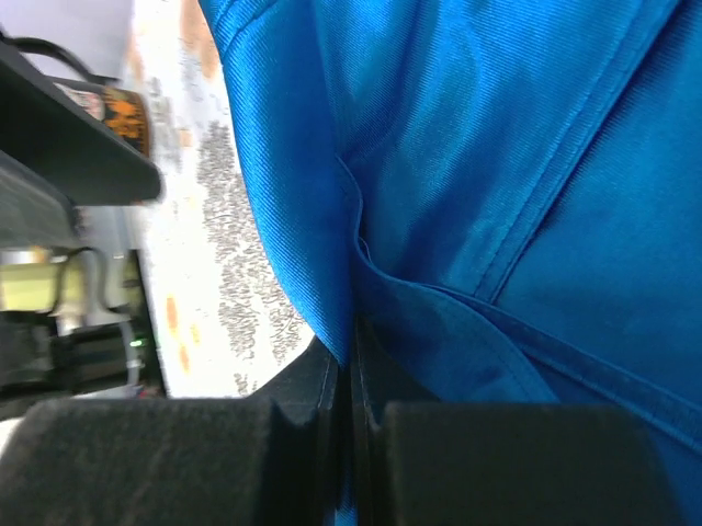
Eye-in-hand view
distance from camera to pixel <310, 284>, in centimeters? I'd say 11.4 cm.
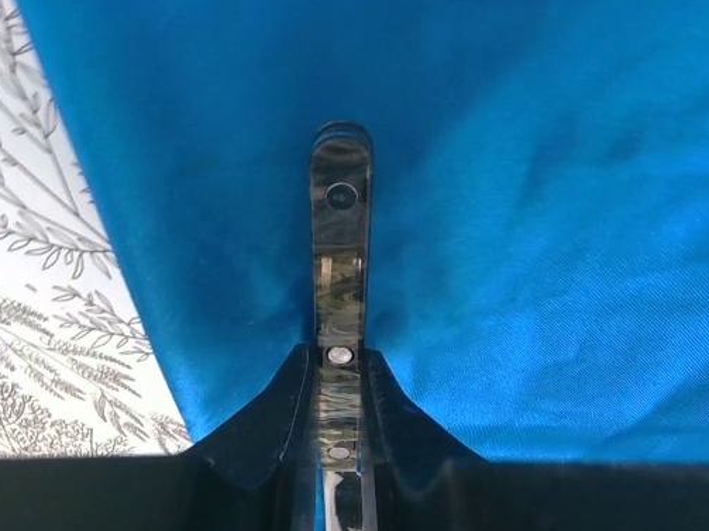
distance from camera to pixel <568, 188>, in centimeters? I'd say 11.8 cm.
